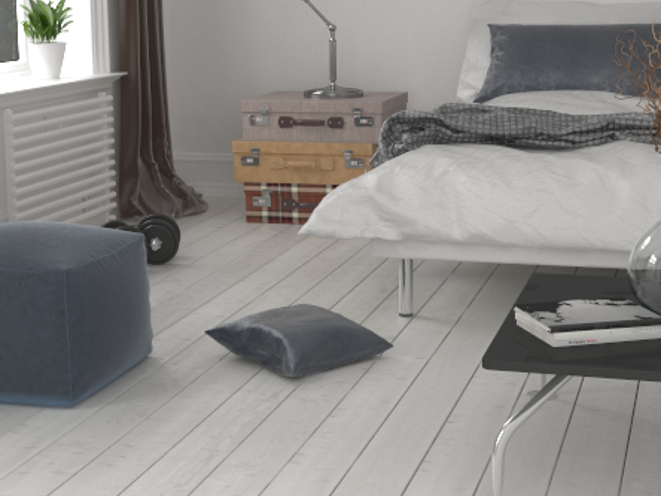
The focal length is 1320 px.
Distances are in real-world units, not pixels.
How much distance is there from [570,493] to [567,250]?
1.30 metres

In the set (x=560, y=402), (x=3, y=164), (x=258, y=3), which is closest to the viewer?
(x=560, y=402)

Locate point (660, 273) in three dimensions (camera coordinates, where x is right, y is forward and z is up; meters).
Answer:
(0.70, 2.85, -0.05)

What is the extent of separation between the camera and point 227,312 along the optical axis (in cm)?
434

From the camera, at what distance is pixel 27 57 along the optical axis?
232 inches

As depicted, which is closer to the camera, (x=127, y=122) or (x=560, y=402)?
(x=560, y=402)

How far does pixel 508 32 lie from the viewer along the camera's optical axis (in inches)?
225

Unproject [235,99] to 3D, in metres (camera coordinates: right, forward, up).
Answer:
(-0.48, 6.59, 0.75)

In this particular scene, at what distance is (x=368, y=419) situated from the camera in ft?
10.8

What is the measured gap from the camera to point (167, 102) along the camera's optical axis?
636 cm

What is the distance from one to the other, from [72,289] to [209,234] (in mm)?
2370

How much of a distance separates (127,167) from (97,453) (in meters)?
3.07

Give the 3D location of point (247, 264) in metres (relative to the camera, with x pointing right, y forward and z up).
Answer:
(-0.32, 5.07, -0.06)

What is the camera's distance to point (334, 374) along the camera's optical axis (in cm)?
365

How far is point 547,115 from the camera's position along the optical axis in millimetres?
4558

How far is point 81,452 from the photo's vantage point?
121 inches

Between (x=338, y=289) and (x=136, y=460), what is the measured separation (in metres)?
1.73

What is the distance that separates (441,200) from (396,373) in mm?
627

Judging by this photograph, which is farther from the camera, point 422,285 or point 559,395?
point 422,285

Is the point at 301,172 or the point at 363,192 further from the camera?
the point at 301,172

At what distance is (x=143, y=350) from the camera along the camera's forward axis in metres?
3.71

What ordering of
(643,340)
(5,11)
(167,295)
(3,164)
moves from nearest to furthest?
1. (643,340)
2. (167,295)
3. (3,164)
4. (5,11)

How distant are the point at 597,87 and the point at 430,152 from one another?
1.51m
